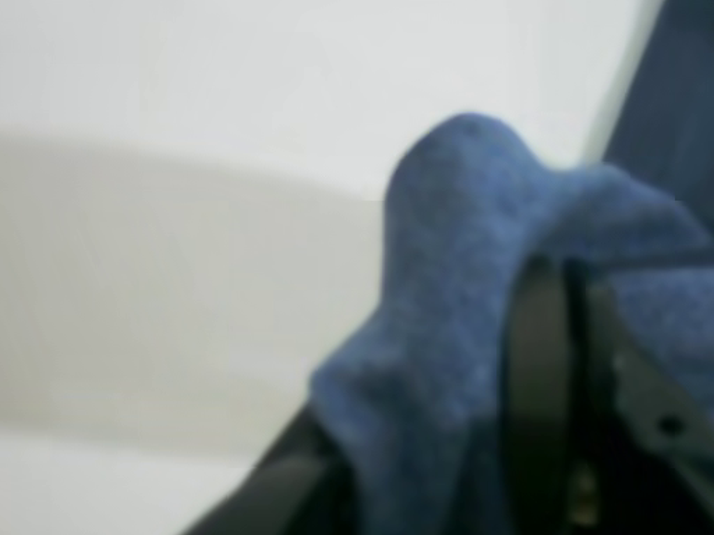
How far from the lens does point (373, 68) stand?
0.749 ft

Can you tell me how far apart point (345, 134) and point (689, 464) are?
17.0 cm

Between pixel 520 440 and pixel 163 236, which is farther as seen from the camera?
pixel 163 236

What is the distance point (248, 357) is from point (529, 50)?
12.1 cm

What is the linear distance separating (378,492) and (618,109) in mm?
154

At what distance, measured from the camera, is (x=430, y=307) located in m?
0.10

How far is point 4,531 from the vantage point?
25.4 cm

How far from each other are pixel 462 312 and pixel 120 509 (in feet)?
0.59

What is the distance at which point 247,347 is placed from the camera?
235 millimetres

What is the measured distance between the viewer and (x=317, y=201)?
231 millimetres

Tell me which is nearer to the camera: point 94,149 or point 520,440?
point 520,440

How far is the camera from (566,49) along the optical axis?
214 millimetres

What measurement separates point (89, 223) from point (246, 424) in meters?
0.08

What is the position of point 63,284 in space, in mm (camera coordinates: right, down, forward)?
(-86, 7, 251)

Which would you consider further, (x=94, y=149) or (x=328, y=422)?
(x=94, y=149)

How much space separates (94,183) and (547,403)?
187 mm

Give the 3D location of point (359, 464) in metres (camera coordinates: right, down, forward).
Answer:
(0.000, 0.024, 0.093)

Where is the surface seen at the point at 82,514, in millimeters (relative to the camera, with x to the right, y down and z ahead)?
(-83, 77, 248)

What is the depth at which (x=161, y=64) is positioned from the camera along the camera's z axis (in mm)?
244

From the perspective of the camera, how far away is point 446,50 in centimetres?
22.3

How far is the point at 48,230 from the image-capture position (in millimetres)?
252
